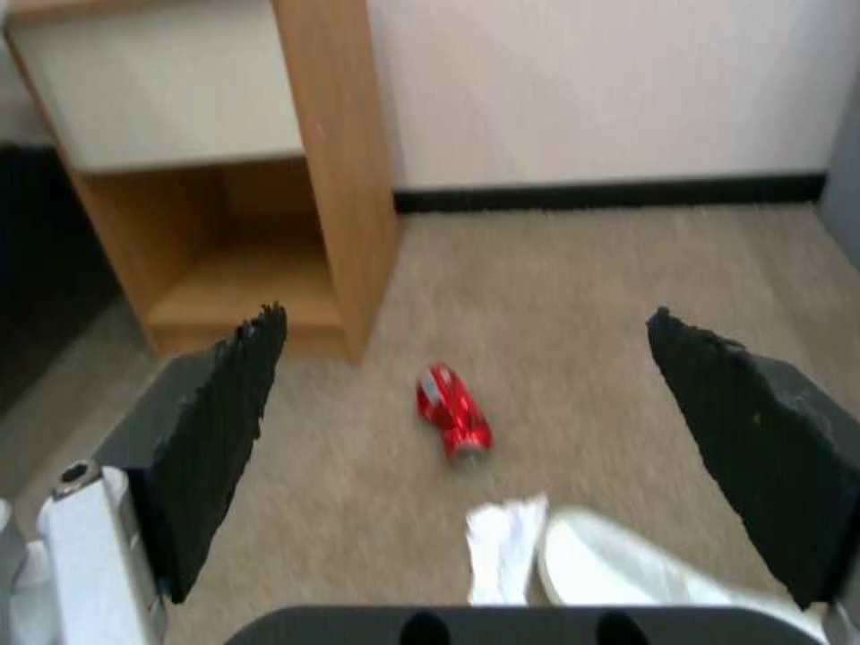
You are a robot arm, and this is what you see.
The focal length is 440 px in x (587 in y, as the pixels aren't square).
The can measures 0.06 m across.
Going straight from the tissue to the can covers 0.14 m.
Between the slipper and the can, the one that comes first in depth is the slipper.
